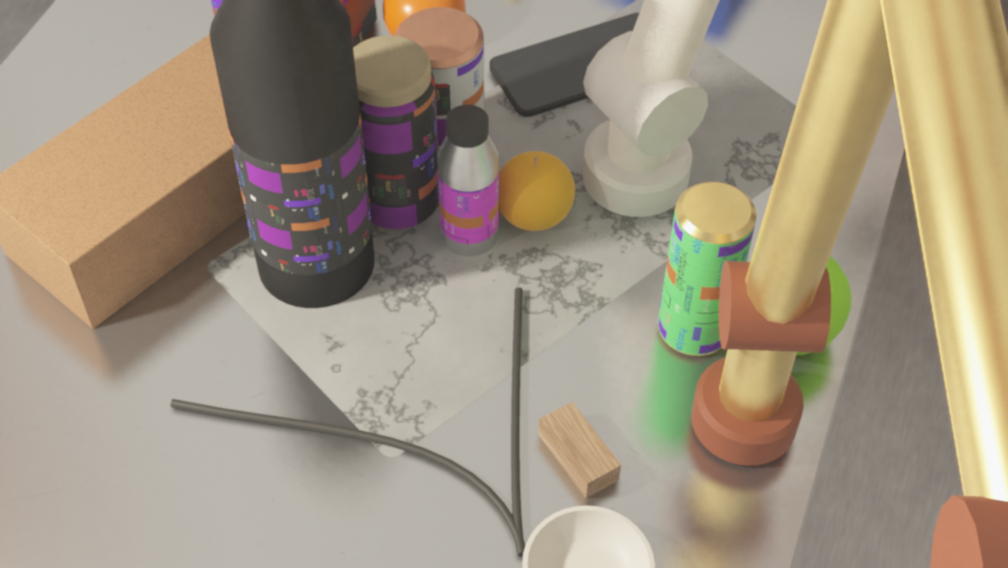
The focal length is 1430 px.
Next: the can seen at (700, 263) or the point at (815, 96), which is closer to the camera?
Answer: the point at (815, 96)
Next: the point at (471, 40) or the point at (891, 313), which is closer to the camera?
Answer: the point at (471, 40)
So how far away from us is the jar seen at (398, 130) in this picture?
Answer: 100.5 centimeters
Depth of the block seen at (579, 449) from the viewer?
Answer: 95.3 centimeters
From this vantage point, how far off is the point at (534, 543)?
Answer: 91.1 centimeters
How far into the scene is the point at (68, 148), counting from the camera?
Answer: 104.4 centimeters
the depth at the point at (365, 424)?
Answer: 98.7 centimeters
